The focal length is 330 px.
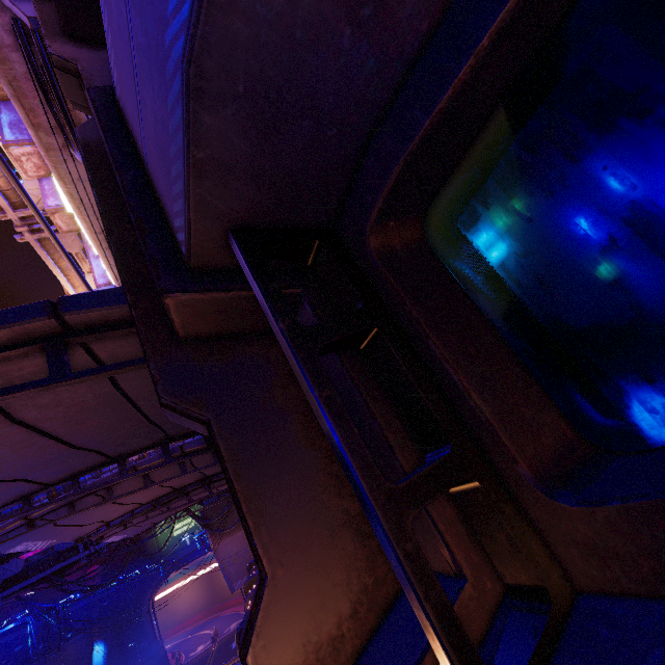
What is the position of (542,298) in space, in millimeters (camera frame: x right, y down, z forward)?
(653, -105, 1032)

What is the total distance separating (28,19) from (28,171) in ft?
12.4

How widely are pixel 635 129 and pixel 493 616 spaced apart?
140cm

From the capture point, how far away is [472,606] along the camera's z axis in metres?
1.02

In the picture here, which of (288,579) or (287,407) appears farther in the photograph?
(287,407)

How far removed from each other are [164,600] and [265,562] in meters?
100

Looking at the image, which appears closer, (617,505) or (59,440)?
(617,505)

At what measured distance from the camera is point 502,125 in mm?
1010

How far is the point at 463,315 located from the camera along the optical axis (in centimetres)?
118

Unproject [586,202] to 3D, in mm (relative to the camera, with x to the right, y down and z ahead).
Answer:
(678, -348, 887)

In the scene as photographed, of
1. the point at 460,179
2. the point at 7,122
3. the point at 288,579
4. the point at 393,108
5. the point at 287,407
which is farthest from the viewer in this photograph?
the point at 7,122

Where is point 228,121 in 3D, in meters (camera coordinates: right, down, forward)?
(-0.30, -0.60, 0.94)

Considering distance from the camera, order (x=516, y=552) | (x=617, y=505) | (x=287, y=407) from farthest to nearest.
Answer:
(x=287, y=407)
(x=516, y=552)
(x=617, y=505)

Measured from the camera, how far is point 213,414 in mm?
1481

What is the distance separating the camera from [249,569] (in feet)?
44.1

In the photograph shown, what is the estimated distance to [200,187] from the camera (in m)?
1.09

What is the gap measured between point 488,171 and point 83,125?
102 inches

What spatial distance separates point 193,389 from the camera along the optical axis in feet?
4.97

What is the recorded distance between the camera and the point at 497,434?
0.97 meters

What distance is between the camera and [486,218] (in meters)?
1.12

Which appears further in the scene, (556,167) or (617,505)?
(556,167)

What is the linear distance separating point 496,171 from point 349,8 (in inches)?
23.9

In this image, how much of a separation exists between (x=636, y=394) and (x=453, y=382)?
46 centimetres
